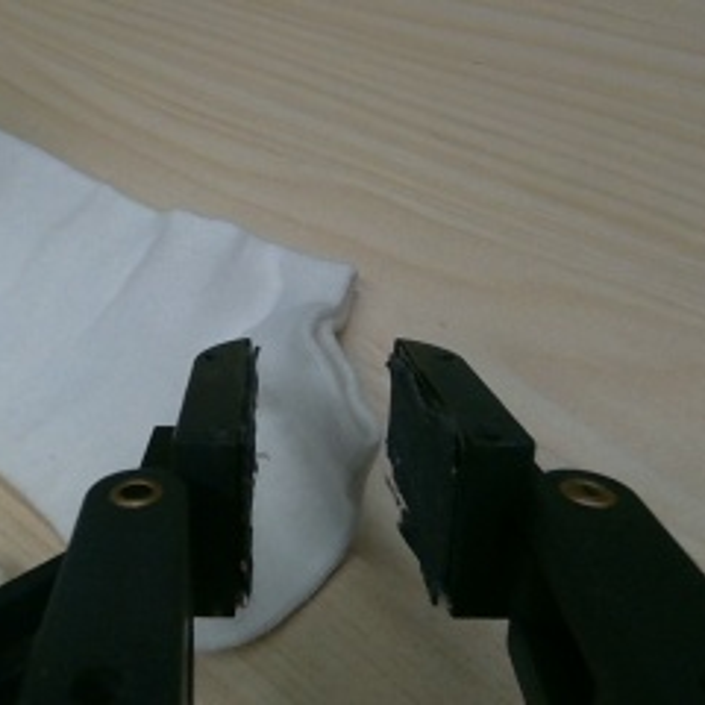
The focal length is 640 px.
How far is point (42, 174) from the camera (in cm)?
18.6
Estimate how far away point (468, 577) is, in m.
0.07
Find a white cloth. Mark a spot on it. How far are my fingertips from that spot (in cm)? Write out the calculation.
Where the fingertips would meet: pixel (316, 389), depth ≈ 11.2 cm
White cloth: pixel (30, 301), depth ≈ 16.8 cm
Ahead = object depth − fingertip depth = 16.8 − 11.2 = 5.6 cm
Right of the fingertips ≈ -7.1 cm
Down from the fingertips ≈ -2.0 cm
Total distance = √(ahead² + right² + down²) = √(5.6² + (-7.1)² + (-2.0)²) = 9.3 cm
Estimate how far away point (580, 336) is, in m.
0.15
